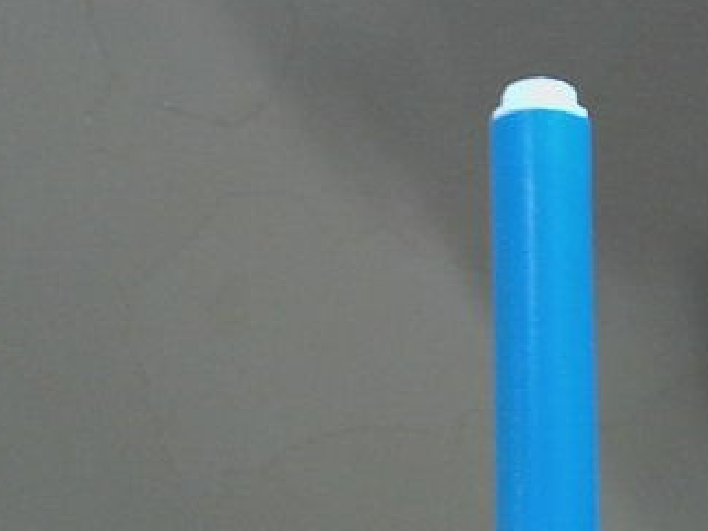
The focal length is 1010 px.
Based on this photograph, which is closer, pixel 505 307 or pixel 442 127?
pixel 505 307

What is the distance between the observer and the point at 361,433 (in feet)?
0.990

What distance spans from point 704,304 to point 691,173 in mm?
35

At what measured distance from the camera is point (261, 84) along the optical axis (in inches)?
11.15

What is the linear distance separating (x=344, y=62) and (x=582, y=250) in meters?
0.144

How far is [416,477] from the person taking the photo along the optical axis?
299mm

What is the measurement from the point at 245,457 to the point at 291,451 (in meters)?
0.016

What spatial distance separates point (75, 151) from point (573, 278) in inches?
8.16

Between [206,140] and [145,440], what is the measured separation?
0.101 metres

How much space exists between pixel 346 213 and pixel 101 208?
0.079 metres

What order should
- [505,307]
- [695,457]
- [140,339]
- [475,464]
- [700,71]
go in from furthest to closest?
[140,339] > [475,464] > [695,457] > [700,71] > [505,307]

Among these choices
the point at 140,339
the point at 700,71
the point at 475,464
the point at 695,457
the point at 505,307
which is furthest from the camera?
the point at 140,339

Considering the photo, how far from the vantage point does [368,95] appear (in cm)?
27.3

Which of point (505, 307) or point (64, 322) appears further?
point (64, 322)

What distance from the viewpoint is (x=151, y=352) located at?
0.321 m

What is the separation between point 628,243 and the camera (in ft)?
0.845

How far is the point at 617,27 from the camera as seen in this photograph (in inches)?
9.60

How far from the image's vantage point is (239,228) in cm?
29.8

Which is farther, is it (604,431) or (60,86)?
(60,86)

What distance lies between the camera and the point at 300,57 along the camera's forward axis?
277mm

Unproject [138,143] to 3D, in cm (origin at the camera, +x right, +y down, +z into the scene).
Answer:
(-6.2, -3.6, 30.2)

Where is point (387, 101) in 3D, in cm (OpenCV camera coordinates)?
(0.9, -4.4, 27.1)

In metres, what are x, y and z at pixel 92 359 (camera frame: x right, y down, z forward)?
(-0.082, 0.029, 0.330)
